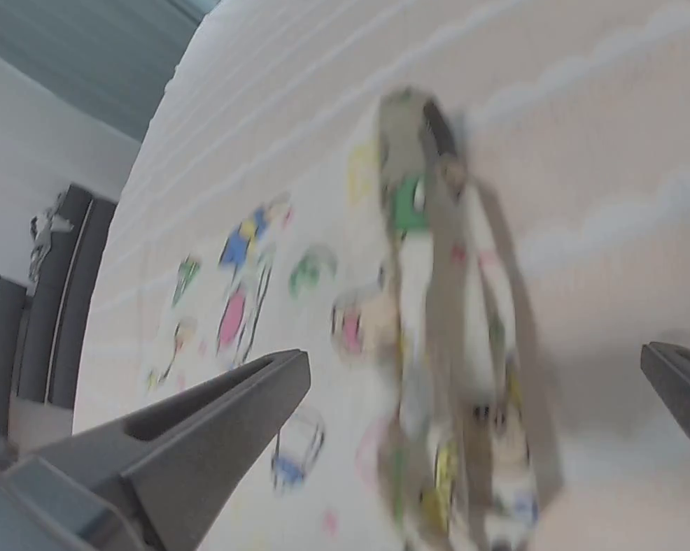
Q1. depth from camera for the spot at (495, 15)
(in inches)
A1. 6.2 in

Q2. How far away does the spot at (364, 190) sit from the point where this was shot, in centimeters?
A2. 12.6 cm

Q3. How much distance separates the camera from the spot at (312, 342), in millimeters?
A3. 142 mm

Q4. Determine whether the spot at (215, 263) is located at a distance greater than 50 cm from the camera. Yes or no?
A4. no

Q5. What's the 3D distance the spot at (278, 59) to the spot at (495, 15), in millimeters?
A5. 295 mm

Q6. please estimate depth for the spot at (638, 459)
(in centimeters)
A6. 8.5 cm

